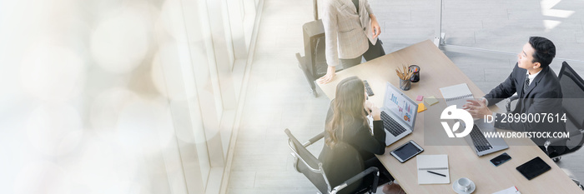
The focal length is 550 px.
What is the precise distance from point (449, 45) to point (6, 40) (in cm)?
487

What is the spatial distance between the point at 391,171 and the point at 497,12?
349 centimetres

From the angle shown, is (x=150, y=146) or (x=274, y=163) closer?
(x=150, y=146)

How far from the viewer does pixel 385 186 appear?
4391 millimetres

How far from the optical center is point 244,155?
16.0 ft

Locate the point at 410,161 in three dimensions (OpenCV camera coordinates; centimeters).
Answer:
(80, 43, 371)

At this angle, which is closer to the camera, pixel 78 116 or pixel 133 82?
pixel 78 116

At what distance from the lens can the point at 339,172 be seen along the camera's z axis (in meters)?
3.69

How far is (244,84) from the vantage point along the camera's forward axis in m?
5.55

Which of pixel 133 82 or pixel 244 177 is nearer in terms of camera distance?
pixel 133 82

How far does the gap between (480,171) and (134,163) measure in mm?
2204

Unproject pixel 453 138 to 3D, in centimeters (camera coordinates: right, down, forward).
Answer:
(113, 29, 383)

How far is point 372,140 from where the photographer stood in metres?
3.62

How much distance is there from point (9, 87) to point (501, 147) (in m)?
3.07

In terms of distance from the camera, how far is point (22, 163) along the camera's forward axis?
1682 millimetres

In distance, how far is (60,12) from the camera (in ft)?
6.12

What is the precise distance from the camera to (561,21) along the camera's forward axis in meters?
6.07

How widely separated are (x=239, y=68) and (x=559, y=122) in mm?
3030

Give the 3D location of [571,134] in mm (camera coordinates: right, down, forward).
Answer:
(1934, 260, 3807)

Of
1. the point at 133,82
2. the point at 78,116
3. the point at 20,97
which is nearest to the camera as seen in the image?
the point at 20,97

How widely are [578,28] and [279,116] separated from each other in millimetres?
3432

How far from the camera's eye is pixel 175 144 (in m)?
3.23

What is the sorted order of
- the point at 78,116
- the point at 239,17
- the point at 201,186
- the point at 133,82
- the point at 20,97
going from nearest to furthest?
1. the point at 20,97
2. the point at 78,116
3. the point at 133,82
4. the point at 201,186
5. the point at 239,17
